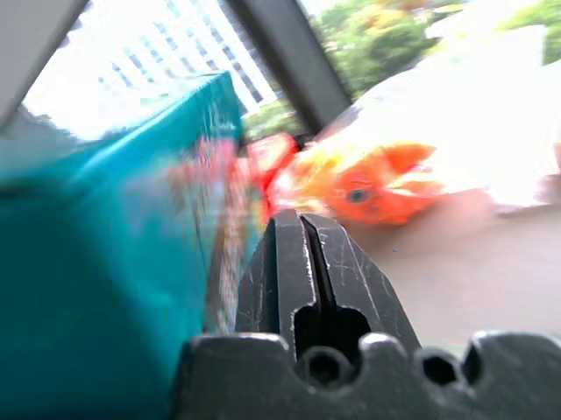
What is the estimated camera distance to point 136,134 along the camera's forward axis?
0.067m

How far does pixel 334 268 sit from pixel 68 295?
4.6 centimetres

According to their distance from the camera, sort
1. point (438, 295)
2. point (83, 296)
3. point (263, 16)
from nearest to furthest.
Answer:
point (83, 296) → point (438, 295) → point (263, 16)

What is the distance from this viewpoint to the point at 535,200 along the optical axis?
0.243 m

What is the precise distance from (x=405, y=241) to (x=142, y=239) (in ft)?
0.840

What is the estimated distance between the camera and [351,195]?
1.002 feet

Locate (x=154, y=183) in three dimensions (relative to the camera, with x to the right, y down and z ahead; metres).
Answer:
(-0.025, -0.005, 0.070)

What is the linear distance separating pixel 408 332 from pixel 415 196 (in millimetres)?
251

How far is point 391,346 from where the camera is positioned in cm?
5.3

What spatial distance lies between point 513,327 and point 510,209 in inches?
4.06

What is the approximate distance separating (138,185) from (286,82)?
77.2cm

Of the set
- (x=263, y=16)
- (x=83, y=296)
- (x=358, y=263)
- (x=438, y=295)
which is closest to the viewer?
(x=83, y=296)

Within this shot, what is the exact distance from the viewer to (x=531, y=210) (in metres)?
0.240

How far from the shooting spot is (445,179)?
29.5 cm

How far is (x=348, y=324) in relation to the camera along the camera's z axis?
0.203ft

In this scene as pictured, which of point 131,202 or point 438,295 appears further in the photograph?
point 438,295

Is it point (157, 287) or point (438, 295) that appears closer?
point (157, 287)

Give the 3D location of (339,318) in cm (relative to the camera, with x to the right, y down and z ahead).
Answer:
(1.1, 2.0, 6.2)

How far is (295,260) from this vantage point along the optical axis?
2.77 inches

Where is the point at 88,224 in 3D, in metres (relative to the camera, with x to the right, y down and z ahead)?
(-0.026, 0.002, 0.047)

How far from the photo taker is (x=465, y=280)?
0.731 ft

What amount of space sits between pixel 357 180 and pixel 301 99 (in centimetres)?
54.4

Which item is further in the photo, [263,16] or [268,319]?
[263,16]
